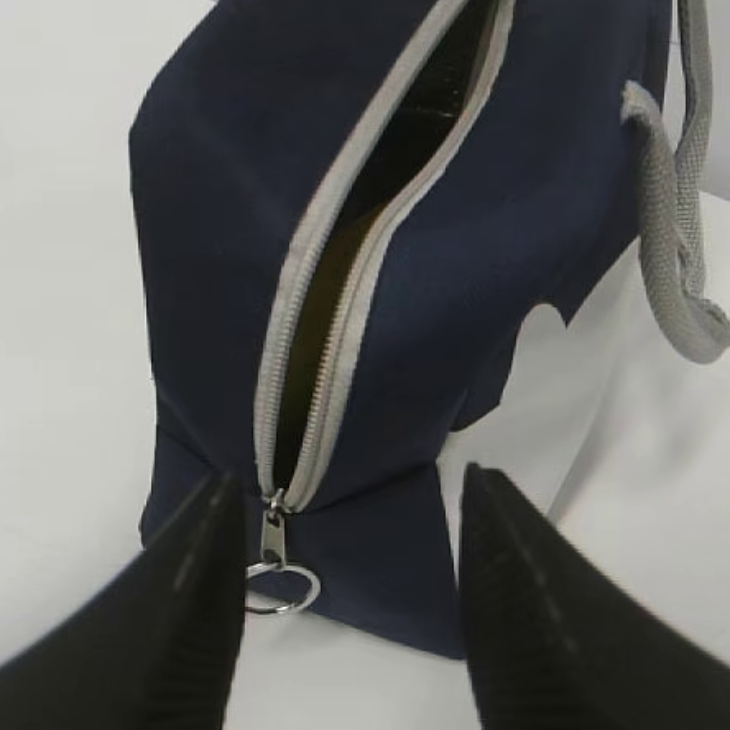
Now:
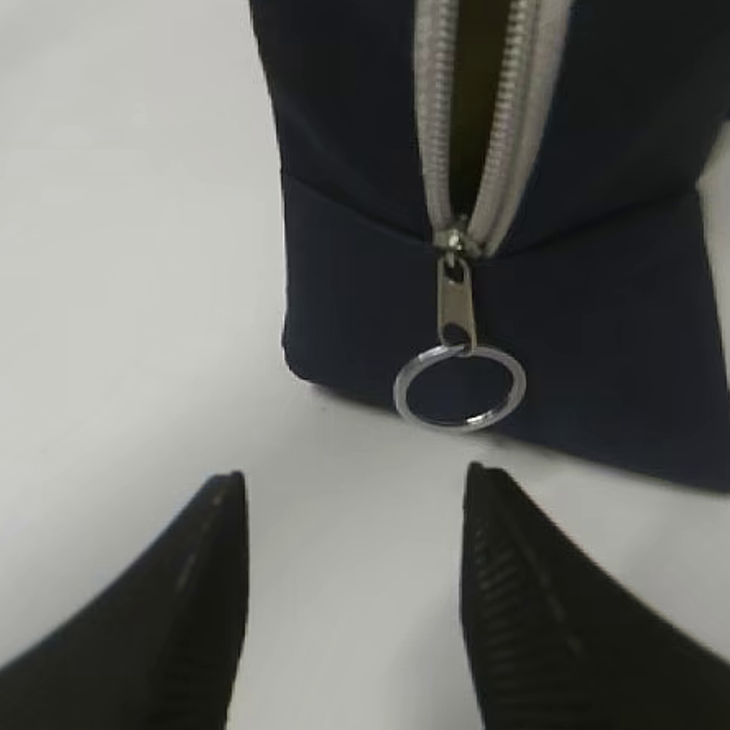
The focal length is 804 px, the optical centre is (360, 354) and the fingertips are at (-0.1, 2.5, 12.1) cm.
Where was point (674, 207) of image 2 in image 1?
[421, 477]
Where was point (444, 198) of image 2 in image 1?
[269, 472]
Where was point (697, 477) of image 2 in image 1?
[438, 647]
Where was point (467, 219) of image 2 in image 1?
[284, 491]
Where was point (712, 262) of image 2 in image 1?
[446, 508]
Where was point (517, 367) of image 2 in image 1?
[314, 577]
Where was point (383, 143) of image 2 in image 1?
[231, 436]
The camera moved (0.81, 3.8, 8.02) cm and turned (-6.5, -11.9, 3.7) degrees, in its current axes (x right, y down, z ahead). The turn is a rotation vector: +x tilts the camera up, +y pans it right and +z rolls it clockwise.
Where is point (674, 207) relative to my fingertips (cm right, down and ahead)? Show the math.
In image 1: (421, 477)
Lens distortion: small
With the camera's turn undone = (421, 477) rotated by (6.5, 11.9, -3.7) degrees = (598, 378)
Parallax in y = 378 - 207 = 171 px
Pixels from centre = 378 - 354 = 24 px
Depth = (focal length * move down - pixels from centre * move ahead) / parallax = (804 * 3.8 - 24 * 8.02) / 171 = (3055.2 - 192.48) / 171 = 2862.72 / 171 = 16.7 cm
Right of the camera = (x - centre x) * depth / focal length = (674 - 360) * 16.7 / 804 = 6.5 cm
Down from the camera = (y - centre y) * depth / focal length = (207 - 354) * 16.7 / 804 = -3.1 cm
From the fingertips = (right, down, depth) - fingertips = (6.5, -3.1, 16.7) - (-0.1, 2.5, 12.1) = (6.6, -5.6, 4.6) cm
Between the fingers? no
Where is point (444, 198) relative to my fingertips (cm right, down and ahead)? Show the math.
In image 1: (269, 472)
Lens distortion: small
With the camera's turn undone = (269, 472) rotated by (6.5, 11.9, -3.7) degrees = (442, 380)
Parallax in y = 380 - 198 = 182 px
Pixels from centre = 380 - 354 = 26 px
Depth = (focal length * move down - pixels from centre * move ahead) / parallax = (804 * 3.8 - 26 * 8.02) / 182 = (3055.2 - 208.52) / 182 = 2846.68 / 182 = 15.6 cm
Right of the camera = (x - centre x) * depth / focal length = (444 - 360) * 15.6 / 804 = 1.6 cm
Down from the camera = (y - centre y) * depth / focal length = (198 - 354) * 15.6 / 804 = -3.0 cm
From the fingertips = (right, down, depth) - fingertips = (1.6, -3.0, 15.6) - (-0.1, 2.5, 12.1) = (1.7, -5.5, 3.5) cm
Between the fingers? no
